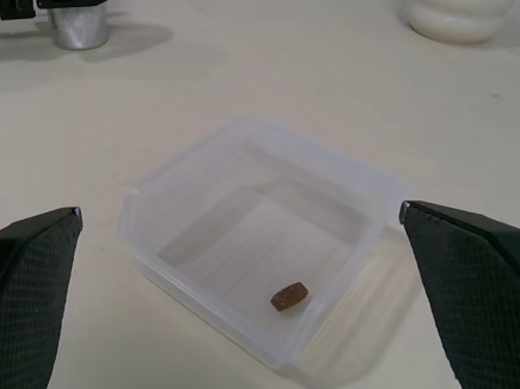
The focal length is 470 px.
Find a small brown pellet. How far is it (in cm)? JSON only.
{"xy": [288, 296], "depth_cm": 23.6}
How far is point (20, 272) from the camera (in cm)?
7.2
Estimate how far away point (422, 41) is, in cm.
52.1
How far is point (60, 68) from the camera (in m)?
0.42
